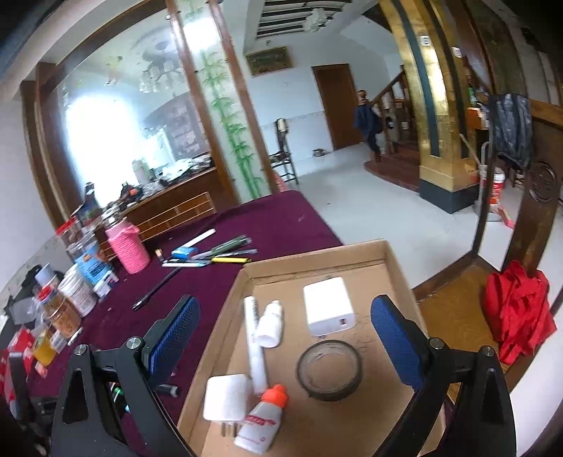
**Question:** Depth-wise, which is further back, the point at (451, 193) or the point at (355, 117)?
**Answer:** The point at (355, 117).

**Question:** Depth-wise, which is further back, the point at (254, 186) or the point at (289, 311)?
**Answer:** The point at (254, 186).

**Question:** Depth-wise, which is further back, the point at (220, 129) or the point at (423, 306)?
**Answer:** The point at (220, 129).

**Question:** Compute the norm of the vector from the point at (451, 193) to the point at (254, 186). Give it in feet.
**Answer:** 5.3 feet.

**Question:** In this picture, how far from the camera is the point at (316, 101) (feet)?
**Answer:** 13.0 feet.

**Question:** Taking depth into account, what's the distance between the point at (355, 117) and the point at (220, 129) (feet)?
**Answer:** 7.3 feet.

